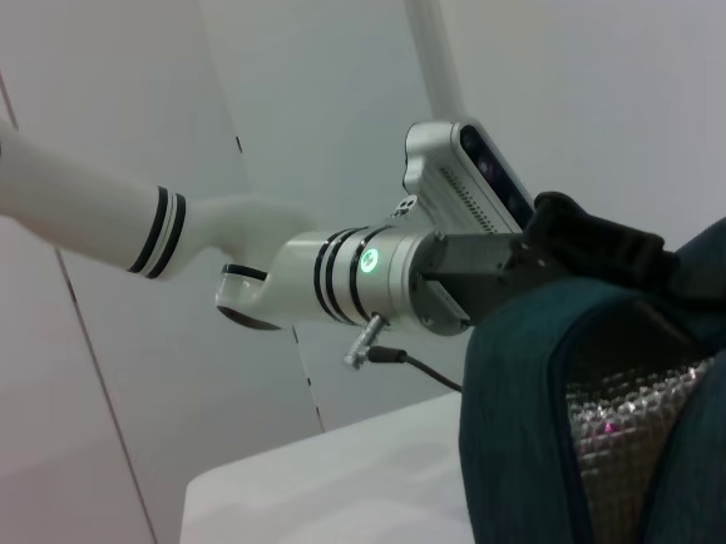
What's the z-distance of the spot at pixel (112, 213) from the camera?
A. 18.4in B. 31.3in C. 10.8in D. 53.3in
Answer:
A. 18.4in
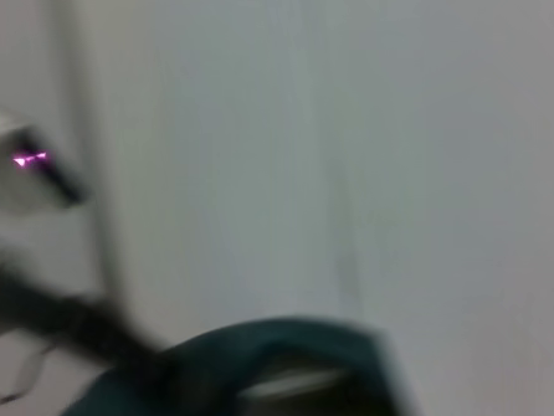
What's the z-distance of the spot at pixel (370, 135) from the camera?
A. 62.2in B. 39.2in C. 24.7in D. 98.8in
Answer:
C. 24.7in
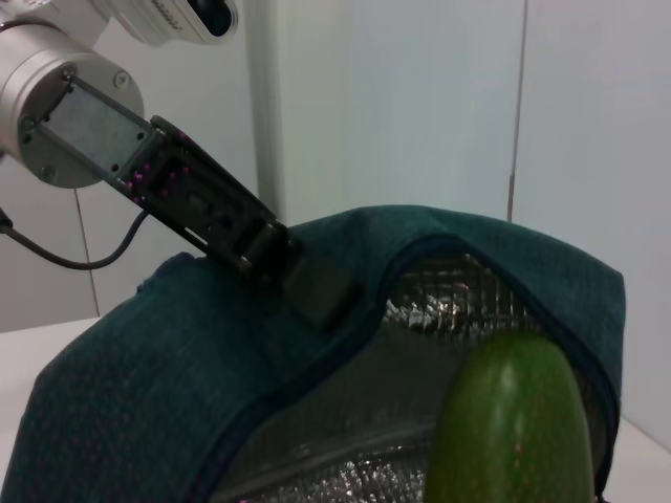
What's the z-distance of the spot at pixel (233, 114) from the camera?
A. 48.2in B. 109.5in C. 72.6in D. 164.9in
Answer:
A. 48.2in
